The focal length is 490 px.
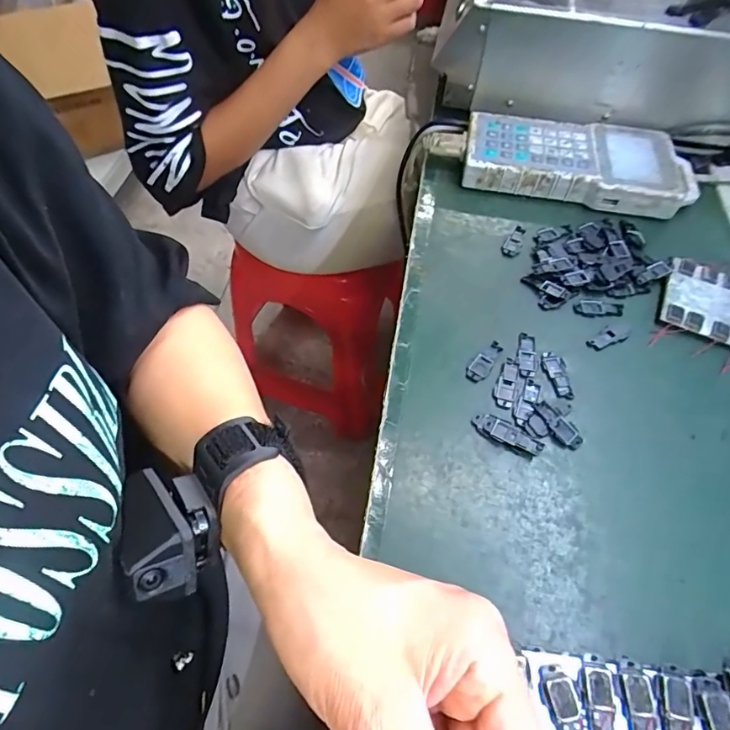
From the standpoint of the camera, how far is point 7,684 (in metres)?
0.170

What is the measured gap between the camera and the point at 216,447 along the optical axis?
235mm

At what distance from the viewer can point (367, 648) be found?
0.166 m

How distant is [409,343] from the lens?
38.0 centimetres

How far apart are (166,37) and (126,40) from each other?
0.133 feet

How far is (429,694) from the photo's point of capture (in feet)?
0.544

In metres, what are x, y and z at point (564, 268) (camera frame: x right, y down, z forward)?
(0.170, -0.082, 0.418)

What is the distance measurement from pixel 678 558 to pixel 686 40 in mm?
458

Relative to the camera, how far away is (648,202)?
45.4cm

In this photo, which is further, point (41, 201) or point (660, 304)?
point (660, 304)

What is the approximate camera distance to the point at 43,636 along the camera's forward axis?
182 millimetres

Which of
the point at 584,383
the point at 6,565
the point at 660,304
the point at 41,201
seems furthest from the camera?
the point at 660,304

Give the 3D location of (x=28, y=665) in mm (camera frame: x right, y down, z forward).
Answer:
(-122, 109, 177)

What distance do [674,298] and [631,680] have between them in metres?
0.302

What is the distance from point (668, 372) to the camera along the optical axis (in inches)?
14.58

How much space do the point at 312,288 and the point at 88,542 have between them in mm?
651

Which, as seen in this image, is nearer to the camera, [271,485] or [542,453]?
[271,485]

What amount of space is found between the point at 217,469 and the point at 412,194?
1.316ft

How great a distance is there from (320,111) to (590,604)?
641mm

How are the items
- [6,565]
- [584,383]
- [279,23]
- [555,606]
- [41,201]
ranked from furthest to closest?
[279,23]
[584,383]
[555,606]
[41,201]
[6,565]

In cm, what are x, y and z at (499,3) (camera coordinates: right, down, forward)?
(12.9, -34.5, 46.8)

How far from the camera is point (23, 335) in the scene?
0.182 metres

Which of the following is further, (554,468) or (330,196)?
(330,196)
